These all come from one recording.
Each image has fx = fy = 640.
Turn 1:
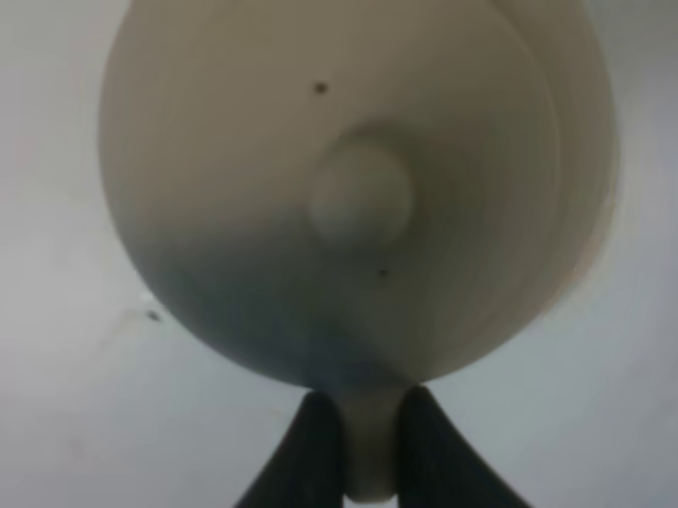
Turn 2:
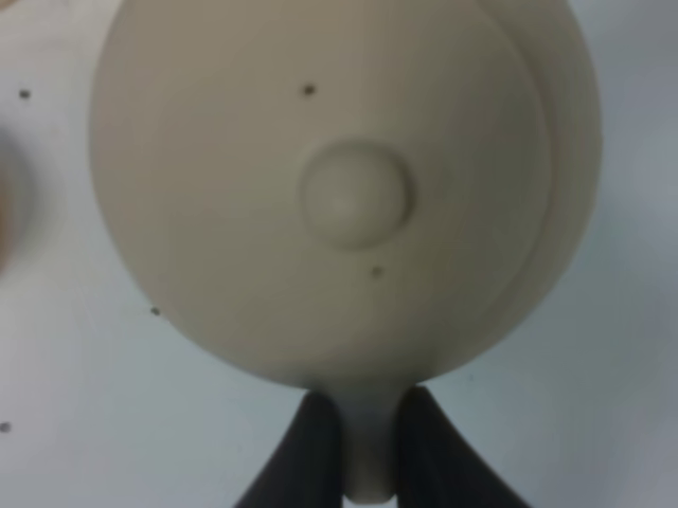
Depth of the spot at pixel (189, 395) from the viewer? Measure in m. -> 0.234 metres
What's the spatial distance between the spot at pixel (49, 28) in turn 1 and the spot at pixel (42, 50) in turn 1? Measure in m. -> 0.007 metres
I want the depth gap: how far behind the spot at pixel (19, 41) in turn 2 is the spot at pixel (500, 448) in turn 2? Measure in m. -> 0.038 metres
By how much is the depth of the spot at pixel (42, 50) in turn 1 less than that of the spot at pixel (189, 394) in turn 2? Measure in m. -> 0.033 metres
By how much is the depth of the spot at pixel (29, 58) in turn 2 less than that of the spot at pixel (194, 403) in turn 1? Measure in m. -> 0.041 metres
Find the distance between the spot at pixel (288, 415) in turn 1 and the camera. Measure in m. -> 0.253 metres
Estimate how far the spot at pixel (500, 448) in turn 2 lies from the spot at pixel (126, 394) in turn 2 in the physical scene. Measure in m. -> 0.138 metres
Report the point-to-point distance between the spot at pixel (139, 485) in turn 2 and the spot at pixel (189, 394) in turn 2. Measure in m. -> 0.036 metres
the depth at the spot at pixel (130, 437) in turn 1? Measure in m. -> 0.251 metres
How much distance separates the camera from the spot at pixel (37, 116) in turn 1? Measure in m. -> 0.207 metres
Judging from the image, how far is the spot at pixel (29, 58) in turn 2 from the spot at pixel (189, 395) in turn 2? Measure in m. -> 0.124 metres
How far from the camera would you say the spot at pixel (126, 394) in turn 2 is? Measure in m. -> 0.228 metres
